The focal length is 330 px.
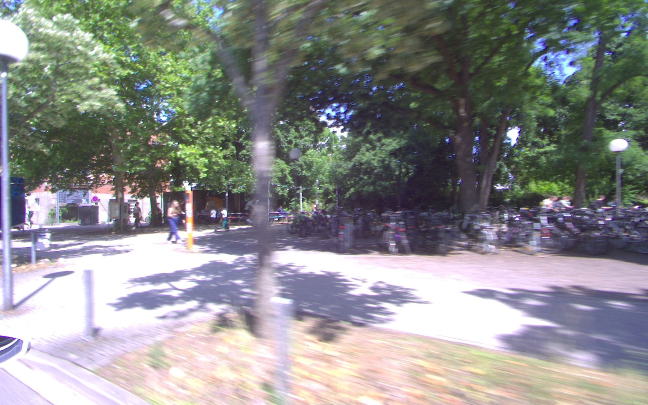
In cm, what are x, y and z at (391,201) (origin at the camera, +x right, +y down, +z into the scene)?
(578, -59, 2856)

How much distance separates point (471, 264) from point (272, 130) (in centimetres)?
585

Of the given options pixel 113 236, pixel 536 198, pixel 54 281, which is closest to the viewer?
pixel 54 281

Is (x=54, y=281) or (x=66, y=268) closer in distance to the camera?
(x=54, y=281)

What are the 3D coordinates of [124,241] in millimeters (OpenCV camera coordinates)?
(-7906, 1251, 13096)

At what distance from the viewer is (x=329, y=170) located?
3108 centimetres

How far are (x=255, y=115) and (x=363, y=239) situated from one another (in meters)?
10.2

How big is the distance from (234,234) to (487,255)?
444 inches

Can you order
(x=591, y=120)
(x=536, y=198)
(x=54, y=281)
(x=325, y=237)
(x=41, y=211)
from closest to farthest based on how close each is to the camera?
(x=54, y=281) < (x=325, y=237) < (x=591, y=120) < (x=536, y=198) < (x=41, y=211)

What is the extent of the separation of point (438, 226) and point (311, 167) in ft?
82.2

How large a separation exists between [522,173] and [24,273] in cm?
3420

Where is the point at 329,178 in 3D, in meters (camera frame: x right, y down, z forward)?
(0.45, -2.61, 29.78)

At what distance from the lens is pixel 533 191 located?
31187 mm

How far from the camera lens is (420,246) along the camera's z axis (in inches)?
410

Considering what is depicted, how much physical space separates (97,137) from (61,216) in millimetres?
21413

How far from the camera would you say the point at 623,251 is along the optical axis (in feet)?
29.7

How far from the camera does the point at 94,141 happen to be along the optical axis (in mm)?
19064

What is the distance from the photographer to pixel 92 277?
22.5ft

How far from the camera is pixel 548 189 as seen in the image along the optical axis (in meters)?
30.2

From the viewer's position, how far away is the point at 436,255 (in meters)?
8.71

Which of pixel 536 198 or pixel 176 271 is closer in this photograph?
pixel 176 271

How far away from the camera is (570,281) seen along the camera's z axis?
5.81m
